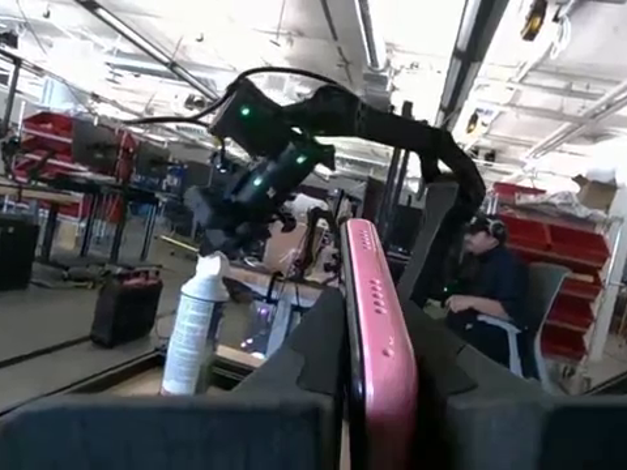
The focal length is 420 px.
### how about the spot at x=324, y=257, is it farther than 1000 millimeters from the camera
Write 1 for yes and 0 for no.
1

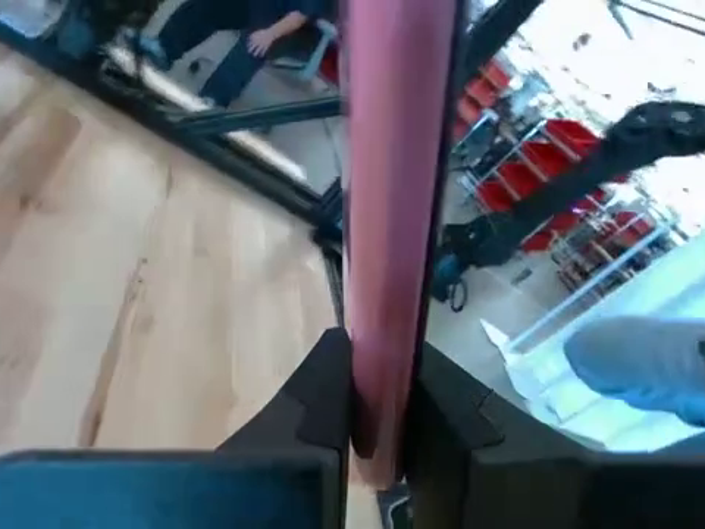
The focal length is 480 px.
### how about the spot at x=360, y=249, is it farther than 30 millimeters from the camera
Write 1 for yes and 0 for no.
1

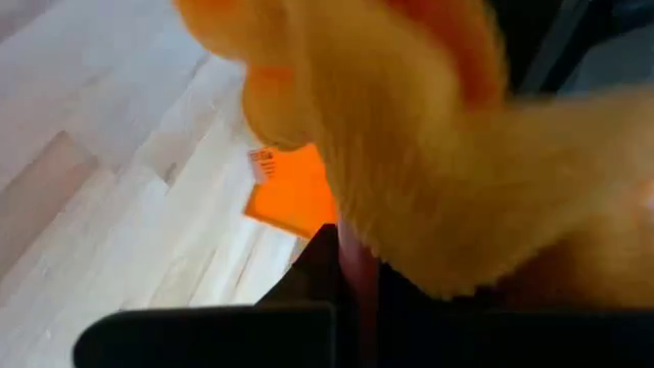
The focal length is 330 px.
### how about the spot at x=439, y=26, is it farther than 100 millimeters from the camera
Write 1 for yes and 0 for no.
0

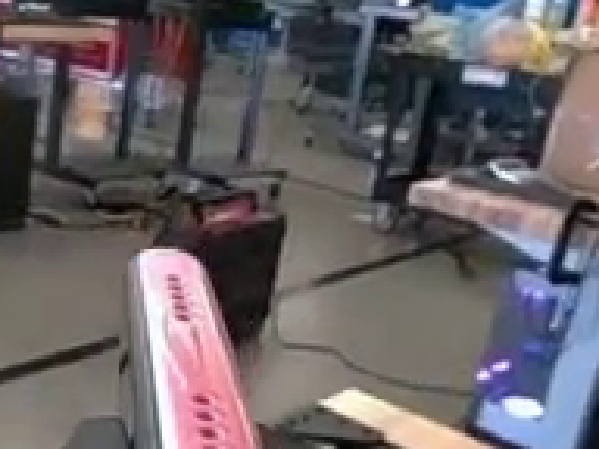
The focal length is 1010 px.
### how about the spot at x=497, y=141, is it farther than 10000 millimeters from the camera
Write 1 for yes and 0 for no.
0

